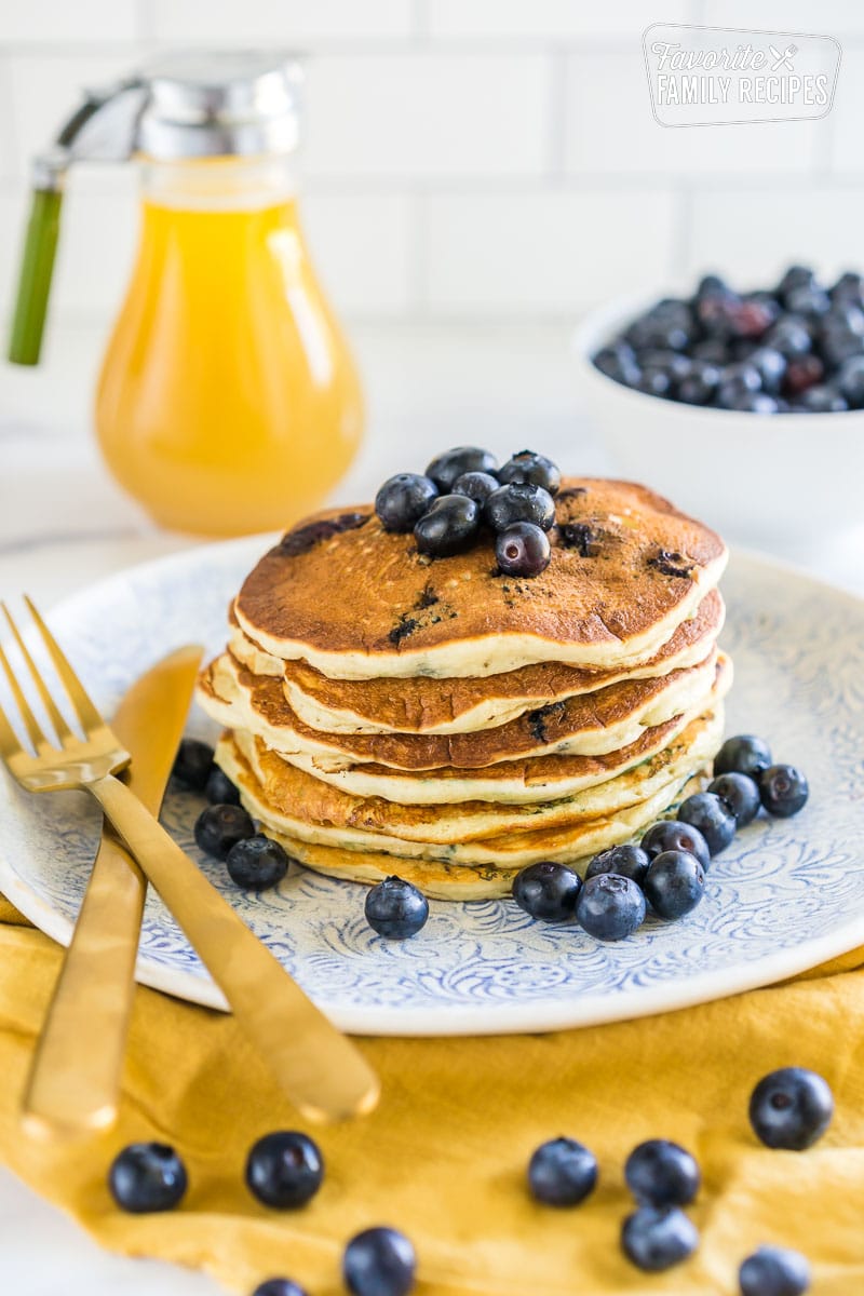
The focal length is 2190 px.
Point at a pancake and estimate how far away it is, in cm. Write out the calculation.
Pixel: (459, 750)
Endpoints: (214, 718), (703, 702)
Span in the image = √((703 - 214)² + (718 - 702)²) = 489 px
True span ≈ 11.0 cm
Distance = focal length × true span / span in the image = 2190 × 11.0 / 489 = 49.3 cm
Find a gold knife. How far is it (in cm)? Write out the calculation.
Pixel: (108, 929)
Endpoints: (61, 1135), (177, 649)
Span in the image = √((177 - 61)² + (1135 - 649)²) = 500 px
True span ≈ 9.7 cm
Distance = focal length × true span / span in the image = 2190 × 9.7 / 500 = 42.5 cm
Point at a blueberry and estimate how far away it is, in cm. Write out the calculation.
Pixel: (791, 1108)
Endpoints: (757, 1136), (823, 1080)
Span in the image = √((823 - 757)² + (1136 - 1080)²) = 87 px
True span ≈ 1.7 cm
Distance = focal length × true span / span in the image = 2190 × 1.7 / 87 = 42.8 cm
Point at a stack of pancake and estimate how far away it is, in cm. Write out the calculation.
Pixel: (472, 692)
Endpoints: (219, 743), (713, 646)
Span in the image = √((713 - 219)² + (743 - 646)²) = 503 px
True span ≈ 11.4 cm
Distance = focal length × true span / span in the image = 2190 × 11.4 / 503 = 49.6 cm
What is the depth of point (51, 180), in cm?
65.2
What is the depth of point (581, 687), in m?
0.483
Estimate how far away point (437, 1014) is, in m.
0.433
